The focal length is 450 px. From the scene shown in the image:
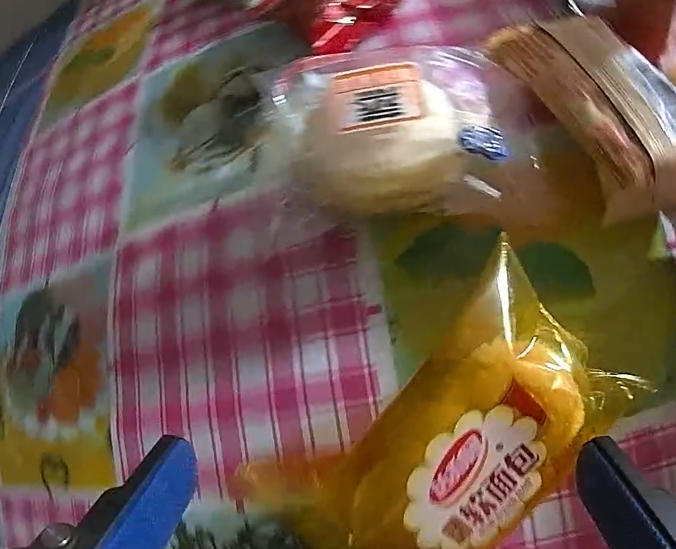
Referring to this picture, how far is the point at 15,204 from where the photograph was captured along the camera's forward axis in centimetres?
26.6

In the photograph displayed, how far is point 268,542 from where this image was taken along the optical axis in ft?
0.472

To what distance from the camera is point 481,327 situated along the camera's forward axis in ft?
0.361

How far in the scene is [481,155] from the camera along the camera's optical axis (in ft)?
0.429

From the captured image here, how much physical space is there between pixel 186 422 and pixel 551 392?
0.137 meters

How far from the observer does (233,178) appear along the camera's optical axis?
0.202 m

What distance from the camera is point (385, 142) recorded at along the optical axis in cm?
13.5

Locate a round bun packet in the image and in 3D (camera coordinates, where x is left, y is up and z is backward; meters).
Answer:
(385, 138), at (-0.014, 0.042, -0.135)

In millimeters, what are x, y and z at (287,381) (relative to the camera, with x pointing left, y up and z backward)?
(19, -39, -162)

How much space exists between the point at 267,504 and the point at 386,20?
22.2cm

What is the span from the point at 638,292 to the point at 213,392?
16.5cm

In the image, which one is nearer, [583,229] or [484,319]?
[484,319]

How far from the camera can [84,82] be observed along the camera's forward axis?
28.8 cm

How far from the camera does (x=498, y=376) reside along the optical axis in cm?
10.2

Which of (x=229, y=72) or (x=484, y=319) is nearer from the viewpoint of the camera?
(x=484, y=319)

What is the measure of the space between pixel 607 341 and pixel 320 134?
11.9 cm

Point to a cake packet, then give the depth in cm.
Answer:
(613,109), 12.1 cm

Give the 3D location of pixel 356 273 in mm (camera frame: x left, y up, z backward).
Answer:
(-7, 0, -168)

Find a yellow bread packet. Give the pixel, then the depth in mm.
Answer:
[459,453], 97 mm

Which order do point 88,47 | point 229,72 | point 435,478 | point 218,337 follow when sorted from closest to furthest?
point 435,478, point 218,337, point 229,72, point 88,47
